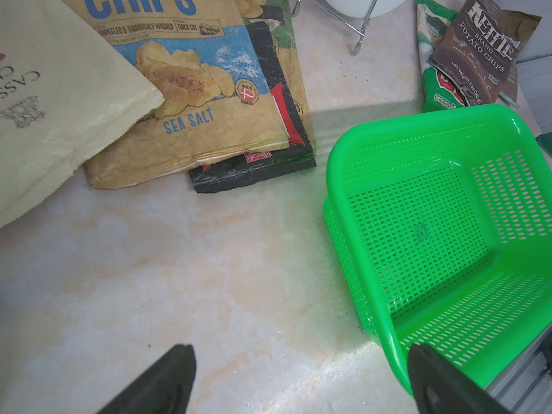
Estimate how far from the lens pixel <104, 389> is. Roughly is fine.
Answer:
approximately 20 cm
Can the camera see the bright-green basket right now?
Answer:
yes
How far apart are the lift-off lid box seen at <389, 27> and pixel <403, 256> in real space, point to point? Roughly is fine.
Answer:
can't see any lift-off lid box
